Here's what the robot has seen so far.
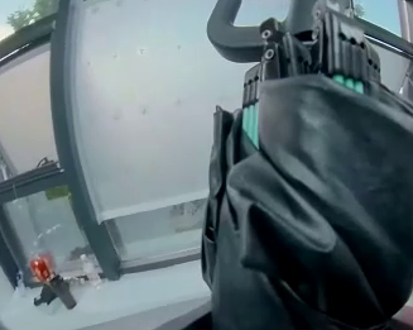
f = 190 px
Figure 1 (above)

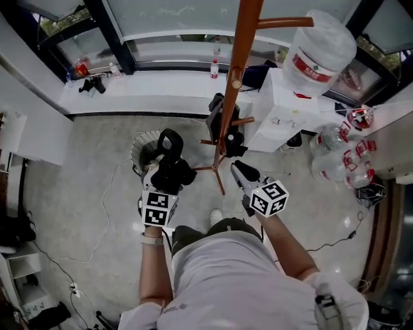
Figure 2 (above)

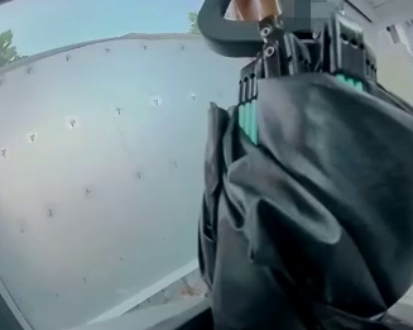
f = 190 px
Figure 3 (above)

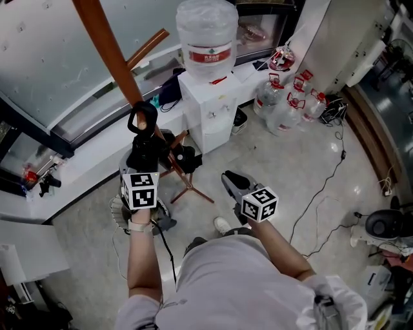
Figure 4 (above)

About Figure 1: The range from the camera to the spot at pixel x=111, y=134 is 108.6cm.
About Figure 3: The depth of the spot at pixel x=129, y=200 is 87.6cm.
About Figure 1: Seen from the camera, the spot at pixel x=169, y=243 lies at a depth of 124.2cm.
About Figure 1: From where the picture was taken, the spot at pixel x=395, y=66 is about 107.8cm away.
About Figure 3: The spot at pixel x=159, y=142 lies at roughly 96.8cm from the camera.
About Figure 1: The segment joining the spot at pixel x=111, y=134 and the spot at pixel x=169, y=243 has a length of 73.1cm.
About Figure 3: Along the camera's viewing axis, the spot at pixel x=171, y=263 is 88.6cm out.
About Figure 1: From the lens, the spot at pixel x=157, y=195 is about 114.5cm away.
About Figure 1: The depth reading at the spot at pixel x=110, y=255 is 109.8cm.
